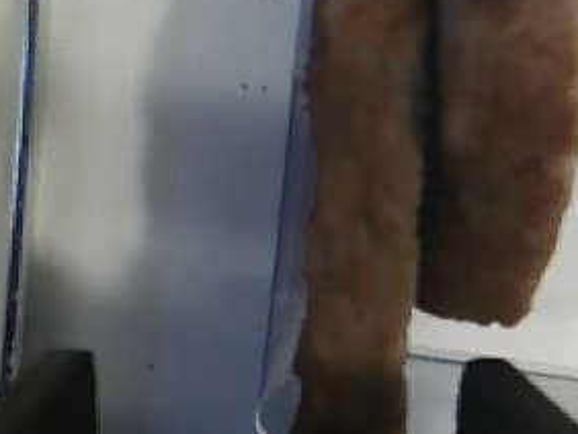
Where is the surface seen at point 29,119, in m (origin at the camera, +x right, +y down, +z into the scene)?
(-0.055, -0.021, 0.212)

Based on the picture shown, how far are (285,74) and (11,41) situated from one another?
5.8 centimetres

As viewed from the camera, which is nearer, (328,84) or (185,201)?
(328,84)

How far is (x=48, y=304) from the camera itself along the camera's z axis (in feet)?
0.72

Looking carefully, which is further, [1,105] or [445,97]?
[1,105]

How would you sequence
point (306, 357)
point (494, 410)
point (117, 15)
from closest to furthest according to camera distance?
point (494, 410)
point (306, 357)
point (117, 15)

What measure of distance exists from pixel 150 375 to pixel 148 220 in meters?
0.04

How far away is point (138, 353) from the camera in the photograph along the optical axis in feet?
0.72

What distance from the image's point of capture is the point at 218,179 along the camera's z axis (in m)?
0.21

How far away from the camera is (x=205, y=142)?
0.21 meters

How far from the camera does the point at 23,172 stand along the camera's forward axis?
214 mm

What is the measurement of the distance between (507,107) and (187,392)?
0.13 m

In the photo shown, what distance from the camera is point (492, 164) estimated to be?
111 millimetres

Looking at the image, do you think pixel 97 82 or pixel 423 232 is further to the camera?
pixel 97 82

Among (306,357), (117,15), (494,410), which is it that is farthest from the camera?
(117,15)

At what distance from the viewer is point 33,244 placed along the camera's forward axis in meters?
0.22

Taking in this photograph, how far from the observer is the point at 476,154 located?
0.365 ft

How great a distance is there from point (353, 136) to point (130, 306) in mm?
113

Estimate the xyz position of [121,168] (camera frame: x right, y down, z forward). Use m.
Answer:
(-0.036, -0.010, 0.212)

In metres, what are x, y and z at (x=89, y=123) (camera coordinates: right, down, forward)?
(-0.042, -0.020, 0.212)

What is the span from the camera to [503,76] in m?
0.11

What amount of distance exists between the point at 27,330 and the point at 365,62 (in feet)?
0.43

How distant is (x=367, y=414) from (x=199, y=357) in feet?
0.31
